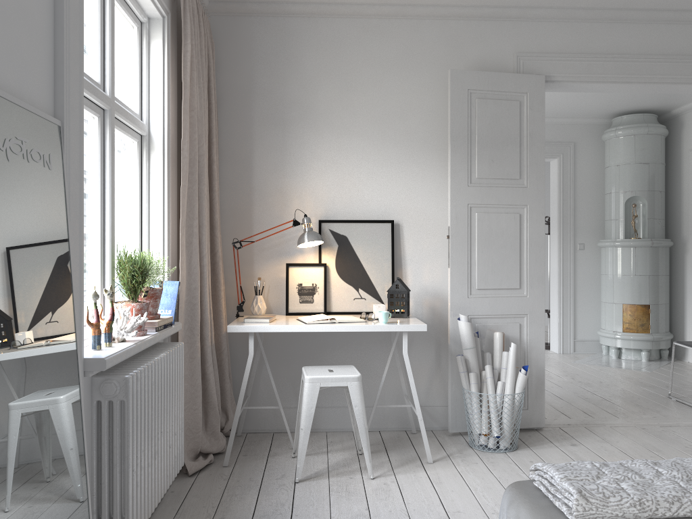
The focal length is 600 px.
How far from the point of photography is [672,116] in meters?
6.80

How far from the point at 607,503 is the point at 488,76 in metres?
3.07

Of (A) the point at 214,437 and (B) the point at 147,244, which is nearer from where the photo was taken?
(B) the point at 147,244

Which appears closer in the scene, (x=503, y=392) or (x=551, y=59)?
(x=503, y=392)

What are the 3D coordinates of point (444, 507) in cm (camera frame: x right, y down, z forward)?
(45, 115, 276)

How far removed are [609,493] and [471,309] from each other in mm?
2471

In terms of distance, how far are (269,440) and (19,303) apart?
253 centimetres

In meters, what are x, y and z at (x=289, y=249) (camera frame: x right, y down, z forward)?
(-0.37, -0.06, 3.94)

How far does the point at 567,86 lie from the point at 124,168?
296 cm

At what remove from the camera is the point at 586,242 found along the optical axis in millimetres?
7124

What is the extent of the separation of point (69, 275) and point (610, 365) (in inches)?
234

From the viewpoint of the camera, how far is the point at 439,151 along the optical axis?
398 cm

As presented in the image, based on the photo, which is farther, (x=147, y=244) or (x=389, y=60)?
(x=389, y=60)

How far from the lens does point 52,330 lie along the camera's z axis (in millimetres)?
1617

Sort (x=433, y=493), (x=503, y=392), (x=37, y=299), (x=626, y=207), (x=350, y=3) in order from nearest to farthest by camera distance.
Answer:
(x=37, y=299) → (x=433, y=493) → (x=503, y=392) → (x=350, y=3) → (x=626, y=207)

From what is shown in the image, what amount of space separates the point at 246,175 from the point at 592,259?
4.84 meters

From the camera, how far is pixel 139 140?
2938 mm

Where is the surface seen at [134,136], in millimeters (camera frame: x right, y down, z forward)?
(-1009, -579, 2863)

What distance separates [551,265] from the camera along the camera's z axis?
7.29 m

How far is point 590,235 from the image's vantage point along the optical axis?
281 inches

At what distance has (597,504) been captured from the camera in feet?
4.49

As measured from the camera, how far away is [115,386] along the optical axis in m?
2.06

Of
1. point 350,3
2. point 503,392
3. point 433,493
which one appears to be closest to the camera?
point 433,493
